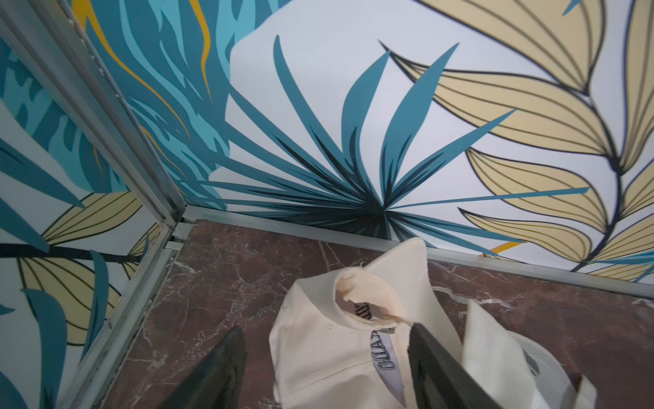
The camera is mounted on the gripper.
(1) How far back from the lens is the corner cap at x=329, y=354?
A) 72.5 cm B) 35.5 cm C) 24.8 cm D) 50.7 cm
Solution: C
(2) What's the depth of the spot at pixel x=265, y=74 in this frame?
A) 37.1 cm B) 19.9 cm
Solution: B
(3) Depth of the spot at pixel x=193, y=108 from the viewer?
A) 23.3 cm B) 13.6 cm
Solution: A
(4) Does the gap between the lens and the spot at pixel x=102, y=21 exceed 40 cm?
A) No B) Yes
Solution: A
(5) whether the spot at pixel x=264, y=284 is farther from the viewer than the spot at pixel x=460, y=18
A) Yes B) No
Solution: A
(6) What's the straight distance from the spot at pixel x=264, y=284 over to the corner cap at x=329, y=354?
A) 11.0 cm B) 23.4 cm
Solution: A
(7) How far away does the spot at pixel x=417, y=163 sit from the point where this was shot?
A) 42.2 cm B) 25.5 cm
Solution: B
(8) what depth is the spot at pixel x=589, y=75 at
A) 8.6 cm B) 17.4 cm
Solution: B
